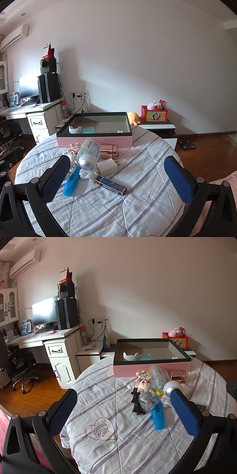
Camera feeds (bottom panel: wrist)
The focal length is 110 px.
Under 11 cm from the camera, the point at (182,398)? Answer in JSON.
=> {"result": true}
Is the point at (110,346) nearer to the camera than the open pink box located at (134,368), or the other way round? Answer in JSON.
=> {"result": "open pink box located at (134,368)"}
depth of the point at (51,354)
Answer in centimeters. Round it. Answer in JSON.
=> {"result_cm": 110}
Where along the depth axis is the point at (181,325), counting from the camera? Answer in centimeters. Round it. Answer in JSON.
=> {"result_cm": 138}
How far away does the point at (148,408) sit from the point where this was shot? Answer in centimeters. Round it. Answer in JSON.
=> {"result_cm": 24}
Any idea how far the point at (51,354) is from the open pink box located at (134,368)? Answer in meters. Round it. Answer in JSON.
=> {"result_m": 1.08}
